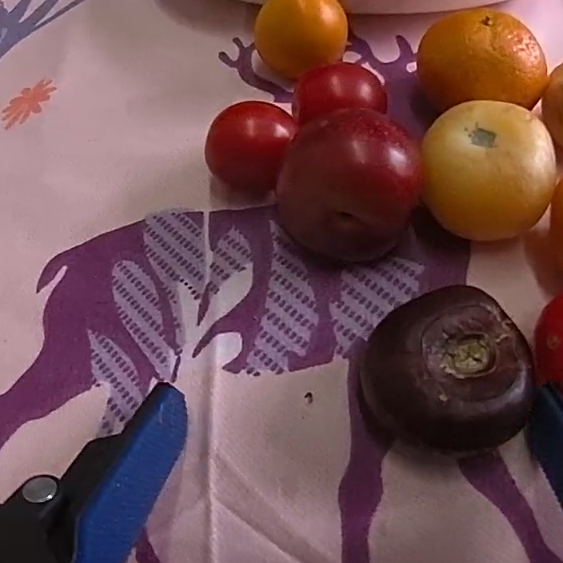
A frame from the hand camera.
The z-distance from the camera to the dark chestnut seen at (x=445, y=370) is 10.6 cm.
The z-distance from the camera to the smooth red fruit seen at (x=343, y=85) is 15.1 cm.
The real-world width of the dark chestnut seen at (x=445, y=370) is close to 4.1 cm.
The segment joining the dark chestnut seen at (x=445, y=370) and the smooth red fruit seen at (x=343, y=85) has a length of 9.5 cm.
